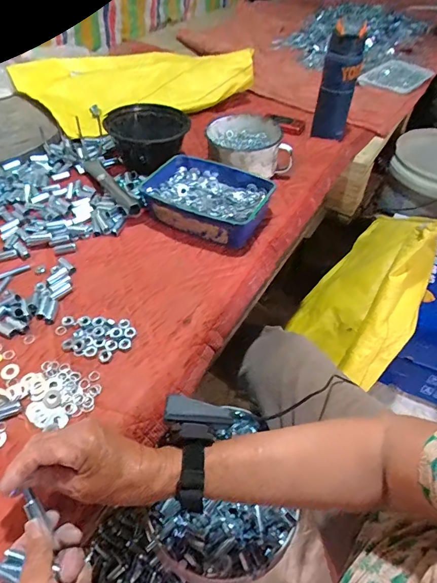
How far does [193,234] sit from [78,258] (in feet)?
0.623

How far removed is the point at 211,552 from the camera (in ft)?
1.796

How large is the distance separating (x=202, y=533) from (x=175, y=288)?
0.350 m

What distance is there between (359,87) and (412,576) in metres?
1.210

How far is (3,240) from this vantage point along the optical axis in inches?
25.53

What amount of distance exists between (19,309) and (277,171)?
53.2 cm

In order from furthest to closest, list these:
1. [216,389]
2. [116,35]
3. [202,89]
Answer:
1. [116,35]
2. [216,389]
3. [202,89]

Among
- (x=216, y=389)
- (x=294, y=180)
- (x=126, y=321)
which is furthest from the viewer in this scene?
(x=216, y=389)

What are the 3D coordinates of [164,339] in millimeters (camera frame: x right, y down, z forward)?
(-74, 65, 540)

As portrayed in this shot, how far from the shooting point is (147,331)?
1.797 ft

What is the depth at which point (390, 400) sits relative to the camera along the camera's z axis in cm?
103.3

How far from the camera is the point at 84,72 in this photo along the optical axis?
3.389ft

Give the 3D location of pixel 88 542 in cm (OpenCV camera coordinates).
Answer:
(-24.7, 47.8, 75.2)

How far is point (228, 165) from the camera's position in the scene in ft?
2.398

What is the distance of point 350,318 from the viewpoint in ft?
3.049

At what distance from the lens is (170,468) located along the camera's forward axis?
371 mm

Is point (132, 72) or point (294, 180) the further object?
point (132, 72)

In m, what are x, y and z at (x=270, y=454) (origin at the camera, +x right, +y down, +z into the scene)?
(0.051, 0.161, 0.389)

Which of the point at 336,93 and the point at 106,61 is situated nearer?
the point at 336,93

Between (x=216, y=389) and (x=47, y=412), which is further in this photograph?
(x=216, y=389)

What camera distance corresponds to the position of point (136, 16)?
1.374 m

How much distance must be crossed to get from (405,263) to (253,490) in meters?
0.582

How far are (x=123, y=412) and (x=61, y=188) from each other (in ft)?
1.543
